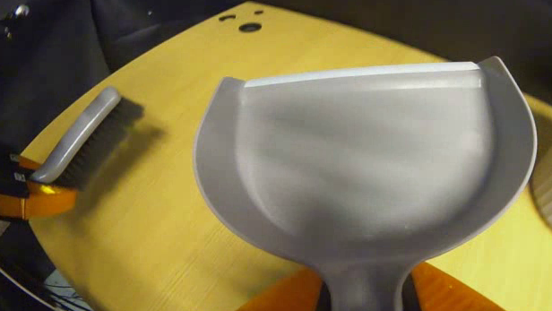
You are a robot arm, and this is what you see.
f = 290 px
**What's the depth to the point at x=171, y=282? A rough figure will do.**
Looking through the camera, the point at x=171, y=282 is about 32 centimeters away.

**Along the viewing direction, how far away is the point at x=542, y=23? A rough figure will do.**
The camera is separated from the point at x=542, y=23 by 25 centimeters.

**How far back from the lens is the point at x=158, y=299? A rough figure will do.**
Looking through the camera, the point at x=158, y=299 is about 31 centimeters away.

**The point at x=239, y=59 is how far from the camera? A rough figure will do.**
In camera coordinates, the point at x=239, y=59 has a depth of 60 centimeters.

